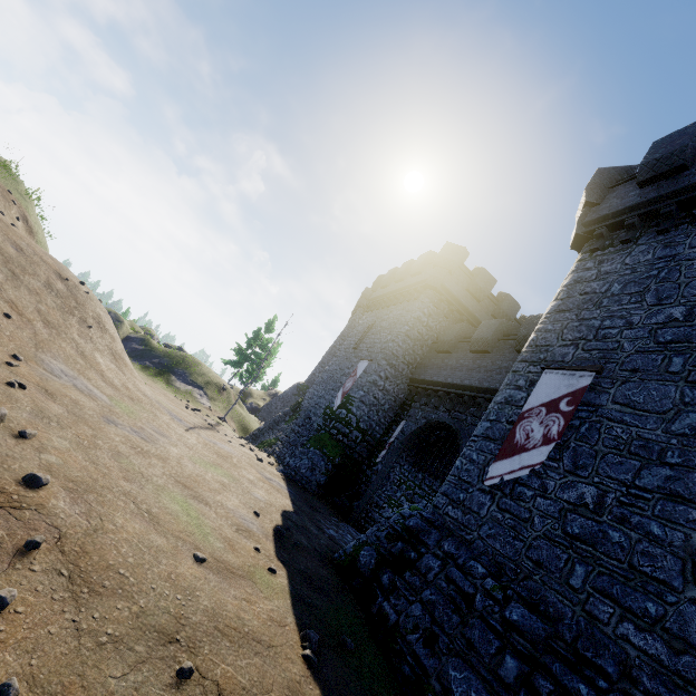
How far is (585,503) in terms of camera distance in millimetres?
7387

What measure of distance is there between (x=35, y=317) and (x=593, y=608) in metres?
15.5

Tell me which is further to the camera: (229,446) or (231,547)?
(229,446)

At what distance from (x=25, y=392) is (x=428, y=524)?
397 inches

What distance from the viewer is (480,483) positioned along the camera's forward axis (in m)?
9.81

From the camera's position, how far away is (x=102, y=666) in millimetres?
3451

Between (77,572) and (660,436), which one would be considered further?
(660,436)

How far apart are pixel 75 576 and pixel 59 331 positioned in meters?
10.2

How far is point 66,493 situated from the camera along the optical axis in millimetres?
5155

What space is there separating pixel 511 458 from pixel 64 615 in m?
9.24

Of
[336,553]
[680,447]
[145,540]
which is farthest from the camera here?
[336,553]

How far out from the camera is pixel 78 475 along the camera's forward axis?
18.9ft

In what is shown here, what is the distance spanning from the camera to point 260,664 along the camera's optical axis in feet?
15.1

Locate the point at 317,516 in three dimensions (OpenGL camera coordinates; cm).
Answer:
(-125, -691, -1456)

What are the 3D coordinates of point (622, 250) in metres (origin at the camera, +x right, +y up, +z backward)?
(8.76, 3.10, -11.37)

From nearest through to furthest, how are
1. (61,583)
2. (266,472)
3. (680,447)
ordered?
(61,583) < (680,447) < (266,472)

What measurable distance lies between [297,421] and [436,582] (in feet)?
60.7

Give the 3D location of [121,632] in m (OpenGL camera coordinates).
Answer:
(-2.43, -3.06, -3.83)

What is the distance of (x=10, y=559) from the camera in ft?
12.6

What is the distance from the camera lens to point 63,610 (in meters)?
3.67

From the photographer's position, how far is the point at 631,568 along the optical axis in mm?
6136

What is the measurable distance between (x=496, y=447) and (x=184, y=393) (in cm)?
2228

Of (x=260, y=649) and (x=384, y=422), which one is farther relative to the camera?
(x=384, y=422)
